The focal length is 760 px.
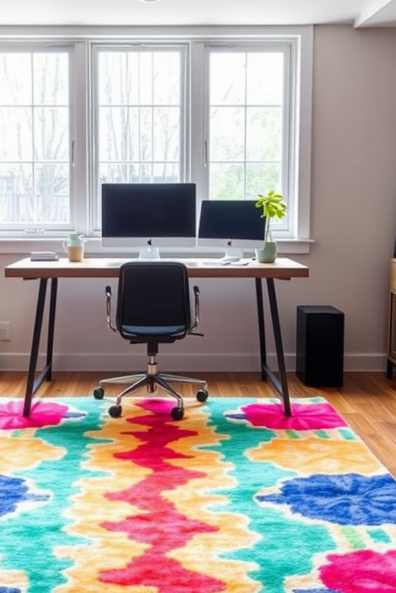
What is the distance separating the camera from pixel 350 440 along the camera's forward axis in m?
3.72

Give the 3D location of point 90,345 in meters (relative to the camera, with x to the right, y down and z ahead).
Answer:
(-0.74, 0.34, 5.17)

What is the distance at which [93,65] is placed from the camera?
5.14m

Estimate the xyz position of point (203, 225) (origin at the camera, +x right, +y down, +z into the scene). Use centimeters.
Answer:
(3, -44, 473)

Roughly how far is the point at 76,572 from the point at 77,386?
251 cm

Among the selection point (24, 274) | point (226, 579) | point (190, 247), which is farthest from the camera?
point (190, 247)

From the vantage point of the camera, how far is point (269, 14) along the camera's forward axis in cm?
485

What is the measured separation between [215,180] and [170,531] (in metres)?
3.07

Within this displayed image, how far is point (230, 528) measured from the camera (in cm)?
269

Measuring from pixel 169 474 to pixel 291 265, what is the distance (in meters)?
1.51

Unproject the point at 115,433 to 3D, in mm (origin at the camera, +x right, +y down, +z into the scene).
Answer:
(-415, 687, 3811)

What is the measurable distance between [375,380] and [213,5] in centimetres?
259

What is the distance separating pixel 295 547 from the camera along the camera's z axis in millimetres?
2535

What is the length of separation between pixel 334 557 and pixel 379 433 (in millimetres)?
1517

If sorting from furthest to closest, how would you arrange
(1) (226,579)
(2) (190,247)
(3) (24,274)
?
(2) (190,247)
(3) (24,274)
(1) (226,579)

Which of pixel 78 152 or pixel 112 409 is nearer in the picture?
pixel 112 409

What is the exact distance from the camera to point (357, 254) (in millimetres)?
5266

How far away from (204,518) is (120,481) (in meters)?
0.50

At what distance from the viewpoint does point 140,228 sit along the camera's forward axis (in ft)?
15.2

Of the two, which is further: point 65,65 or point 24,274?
point 65,65

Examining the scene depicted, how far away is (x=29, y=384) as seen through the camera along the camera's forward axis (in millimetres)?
4070

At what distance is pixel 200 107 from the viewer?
517cm

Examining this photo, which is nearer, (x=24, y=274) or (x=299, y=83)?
(x=24, y=274)
